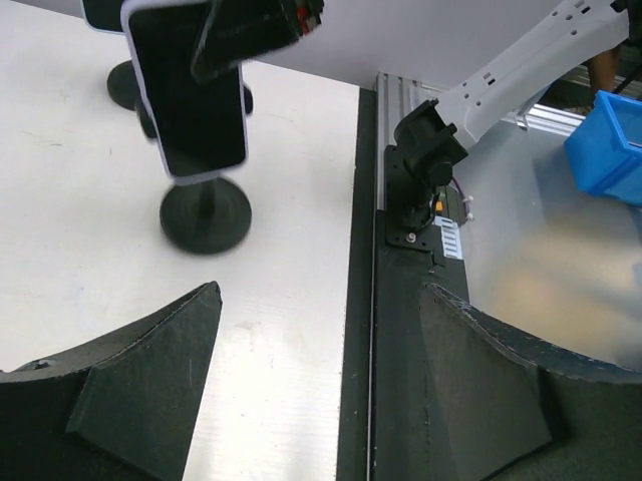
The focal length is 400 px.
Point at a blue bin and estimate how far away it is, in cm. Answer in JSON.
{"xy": [605, 145], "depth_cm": 65.5}
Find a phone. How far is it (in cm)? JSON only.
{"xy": [197, 117], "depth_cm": 30.7}
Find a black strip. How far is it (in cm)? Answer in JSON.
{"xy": [355, 383], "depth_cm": 44.3}
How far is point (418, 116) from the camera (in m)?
0.497
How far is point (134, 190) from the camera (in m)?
0.511
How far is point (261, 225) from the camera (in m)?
0.524
